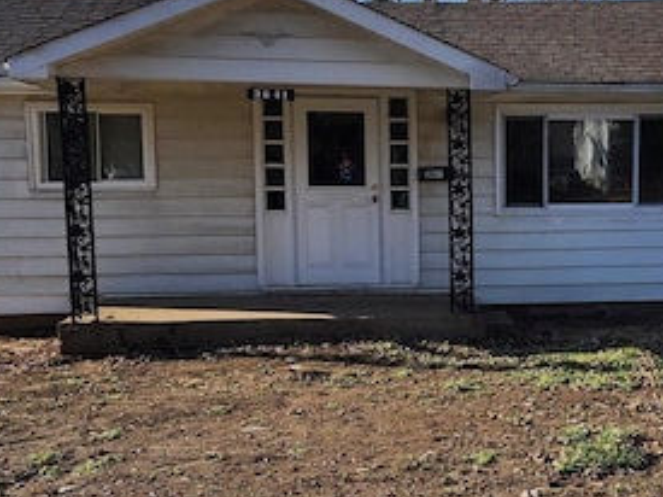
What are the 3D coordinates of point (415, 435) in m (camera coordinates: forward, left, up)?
(5.24, -0.49, -1.08)

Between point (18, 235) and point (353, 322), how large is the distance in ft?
11.6

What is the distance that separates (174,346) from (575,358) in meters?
3.46

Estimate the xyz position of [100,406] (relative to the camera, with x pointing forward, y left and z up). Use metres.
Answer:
(6.40, 1.51, -1.06)

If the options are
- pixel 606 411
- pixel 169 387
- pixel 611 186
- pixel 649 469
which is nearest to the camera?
pixel 649 469

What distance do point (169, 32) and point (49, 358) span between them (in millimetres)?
2925

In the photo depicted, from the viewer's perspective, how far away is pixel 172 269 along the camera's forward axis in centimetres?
951

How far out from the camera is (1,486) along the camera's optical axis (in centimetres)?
481

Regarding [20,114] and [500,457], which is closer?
[500,457]

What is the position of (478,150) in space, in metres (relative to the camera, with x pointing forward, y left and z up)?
(9.15, -1.50, 1.00)

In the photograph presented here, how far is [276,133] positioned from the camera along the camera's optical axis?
369 inches

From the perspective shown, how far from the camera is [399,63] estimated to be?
7.77 meters

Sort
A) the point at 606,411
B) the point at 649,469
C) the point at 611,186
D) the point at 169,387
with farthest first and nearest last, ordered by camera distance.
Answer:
1. the point at 611,186
2. the point at 169,387
3. the point at 606,411
4. the point at 649,469

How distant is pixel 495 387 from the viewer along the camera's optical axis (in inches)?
250

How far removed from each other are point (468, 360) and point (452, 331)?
762 mm

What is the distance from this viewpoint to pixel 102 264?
9.48 m

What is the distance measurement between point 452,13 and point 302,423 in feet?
21.7

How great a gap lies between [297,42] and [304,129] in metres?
1.75

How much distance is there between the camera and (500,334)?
27.3 feet

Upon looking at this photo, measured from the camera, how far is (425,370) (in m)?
7.05

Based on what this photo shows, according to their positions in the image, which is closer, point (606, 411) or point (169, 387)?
point (606, 411)

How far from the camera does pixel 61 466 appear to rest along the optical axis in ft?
16.7

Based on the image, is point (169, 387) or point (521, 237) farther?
point (521, 237)
